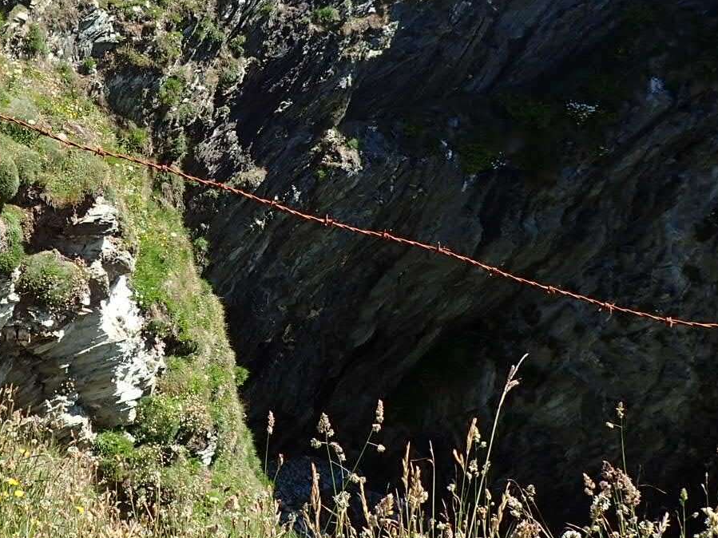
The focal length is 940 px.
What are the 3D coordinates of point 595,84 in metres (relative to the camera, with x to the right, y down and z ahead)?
(7.53, -6.13, 32.40)

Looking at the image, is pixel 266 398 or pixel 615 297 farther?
pixel 615 297

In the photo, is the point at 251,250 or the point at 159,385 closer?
the point at 159,385

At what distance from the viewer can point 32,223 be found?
50.0 feet

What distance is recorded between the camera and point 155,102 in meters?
21.6

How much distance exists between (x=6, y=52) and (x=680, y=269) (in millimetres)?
24269

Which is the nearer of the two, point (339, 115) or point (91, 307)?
point (91, 307)

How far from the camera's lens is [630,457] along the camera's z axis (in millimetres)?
35431

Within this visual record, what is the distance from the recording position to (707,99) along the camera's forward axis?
33.0m

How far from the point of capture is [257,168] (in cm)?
2594

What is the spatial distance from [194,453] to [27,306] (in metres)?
4.91

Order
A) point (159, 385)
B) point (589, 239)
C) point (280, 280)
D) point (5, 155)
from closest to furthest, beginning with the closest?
point (5, 155) → point (159, 385) → point (280, 280) → point (589, 239)

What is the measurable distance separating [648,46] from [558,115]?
409cm

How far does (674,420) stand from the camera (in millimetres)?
35081

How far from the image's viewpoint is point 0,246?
1403 cm

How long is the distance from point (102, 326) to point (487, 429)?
66.8ft

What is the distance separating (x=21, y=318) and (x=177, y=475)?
14.7ft

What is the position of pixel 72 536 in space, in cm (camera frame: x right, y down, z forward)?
(-137, 128, 442)

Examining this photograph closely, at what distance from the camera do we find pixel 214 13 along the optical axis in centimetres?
2319

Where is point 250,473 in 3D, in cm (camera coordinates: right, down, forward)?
(-232, 426, 1984)

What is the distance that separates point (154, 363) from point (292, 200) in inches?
378

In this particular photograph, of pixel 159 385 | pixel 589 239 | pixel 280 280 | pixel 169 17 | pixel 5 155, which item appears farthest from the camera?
pixel 589 239

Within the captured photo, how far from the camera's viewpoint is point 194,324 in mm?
19471
